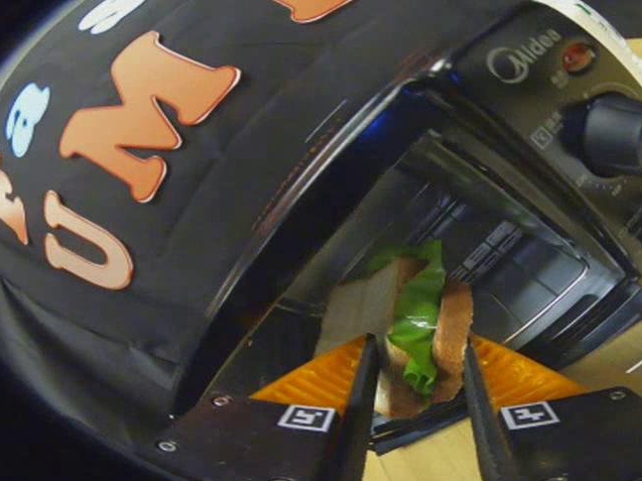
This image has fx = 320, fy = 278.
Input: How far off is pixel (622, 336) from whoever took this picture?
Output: Roughly 11.6 cm.
